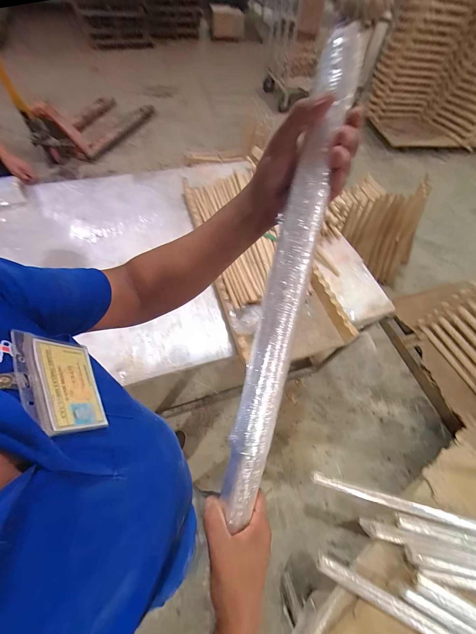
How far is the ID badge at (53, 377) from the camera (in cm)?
23.4
